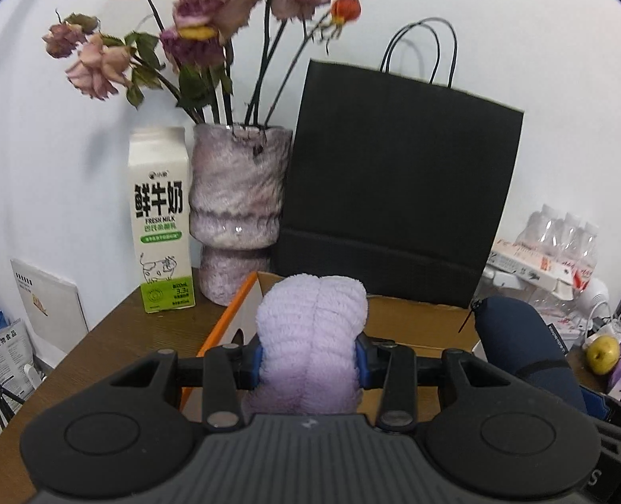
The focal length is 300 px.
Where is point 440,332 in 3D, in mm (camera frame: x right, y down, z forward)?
(170, 105, 353)

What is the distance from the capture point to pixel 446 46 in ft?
1.055

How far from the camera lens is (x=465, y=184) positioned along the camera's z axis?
29.0 centimetres

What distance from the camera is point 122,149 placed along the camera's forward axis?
44.5cm

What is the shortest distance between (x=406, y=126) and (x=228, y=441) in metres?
0.315

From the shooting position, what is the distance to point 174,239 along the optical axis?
33.1 cm

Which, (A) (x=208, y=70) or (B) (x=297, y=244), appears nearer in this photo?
(A) (x=208, y=70)

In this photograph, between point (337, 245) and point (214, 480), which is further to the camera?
point (337, 245)

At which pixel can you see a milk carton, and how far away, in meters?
(161,221), 0.315 meters

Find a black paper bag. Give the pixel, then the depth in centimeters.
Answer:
(400, 186), 30.9 centimeters

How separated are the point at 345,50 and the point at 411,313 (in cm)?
37.0

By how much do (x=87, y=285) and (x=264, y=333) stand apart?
710 millimetres

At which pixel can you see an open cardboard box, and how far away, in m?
(416, 321), 0.351 m

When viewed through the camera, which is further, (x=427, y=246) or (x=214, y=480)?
(x=427, y=246)

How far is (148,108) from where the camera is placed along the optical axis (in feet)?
1.352

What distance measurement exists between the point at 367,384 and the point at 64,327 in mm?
987

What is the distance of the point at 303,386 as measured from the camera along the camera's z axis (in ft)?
0.347

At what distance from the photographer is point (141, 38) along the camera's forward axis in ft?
0.791

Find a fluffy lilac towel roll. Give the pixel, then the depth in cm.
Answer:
(312,341), 11.6 cm

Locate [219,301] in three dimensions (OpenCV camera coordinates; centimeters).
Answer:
(-12.5, 6.7, 39.2)

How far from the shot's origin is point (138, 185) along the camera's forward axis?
0.285 m
